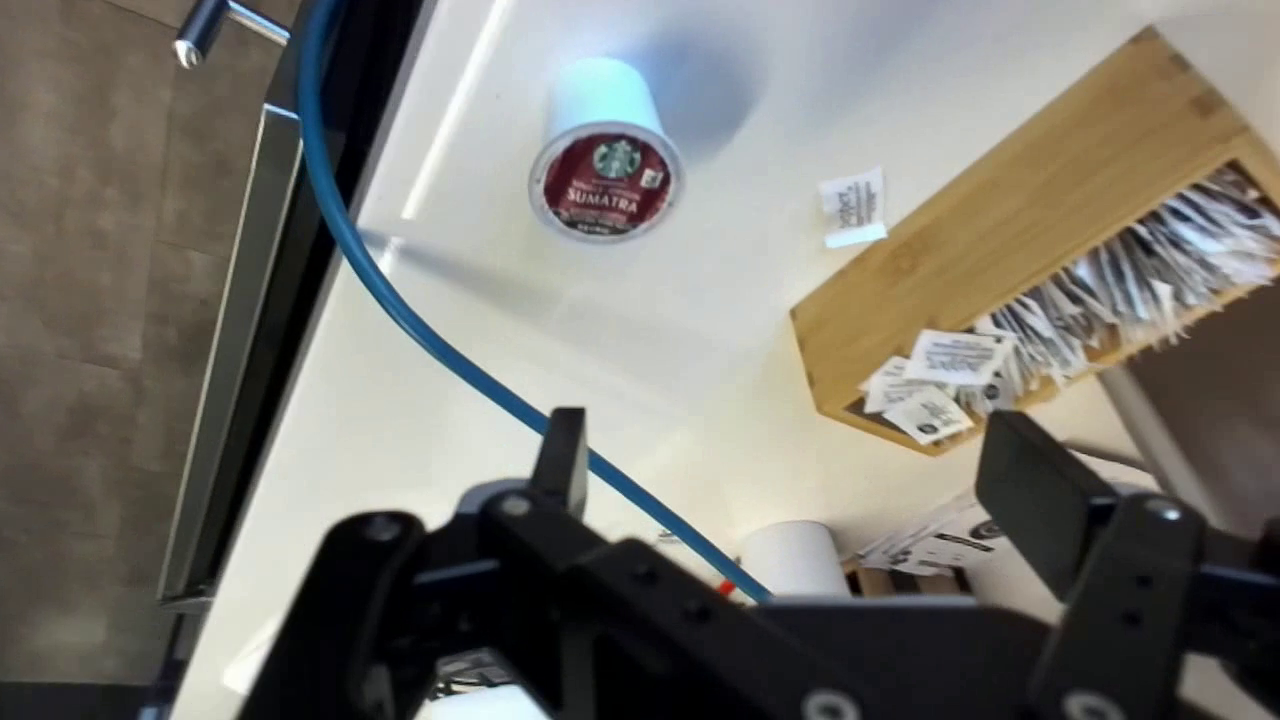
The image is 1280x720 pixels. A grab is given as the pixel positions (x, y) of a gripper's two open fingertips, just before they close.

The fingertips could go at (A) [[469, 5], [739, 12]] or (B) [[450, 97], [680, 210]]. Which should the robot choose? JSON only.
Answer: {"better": "B", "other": "slips"}

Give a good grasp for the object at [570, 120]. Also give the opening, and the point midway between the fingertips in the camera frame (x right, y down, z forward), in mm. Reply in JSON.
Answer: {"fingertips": [[494, 138], [706, 117]], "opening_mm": 68, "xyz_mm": [-14, -75, 233]}

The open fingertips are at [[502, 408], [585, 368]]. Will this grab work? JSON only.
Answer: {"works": false, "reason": "slips"}

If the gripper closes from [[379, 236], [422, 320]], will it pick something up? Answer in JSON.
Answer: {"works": false, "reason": "slips"}

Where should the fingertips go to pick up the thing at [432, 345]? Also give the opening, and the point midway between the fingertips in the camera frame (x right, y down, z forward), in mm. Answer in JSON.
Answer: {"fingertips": [[415, 347], [493, 291]], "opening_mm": 52, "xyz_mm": [-83, -18, 318]}

